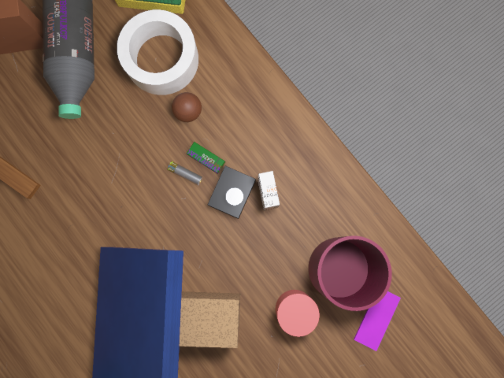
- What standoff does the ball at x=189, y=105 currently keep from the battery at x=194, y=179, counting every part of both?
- 6 centimetres.
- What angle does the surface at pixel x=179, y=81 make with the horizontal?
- 89 deg.
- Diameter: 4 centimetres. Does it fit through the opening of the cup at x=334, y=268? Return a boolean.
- True
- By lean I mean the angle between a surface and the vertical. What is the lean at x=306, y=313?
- 90 deg.
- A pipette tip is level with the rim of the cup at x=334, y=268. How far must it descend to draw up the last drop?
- 11 centimetres.
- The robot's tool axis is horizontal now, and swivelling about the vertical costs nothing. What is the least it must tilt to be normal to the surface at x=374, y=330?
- 90 deg.
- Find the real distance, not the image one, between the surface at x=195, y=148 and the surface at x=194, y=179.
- 5 centimetres.
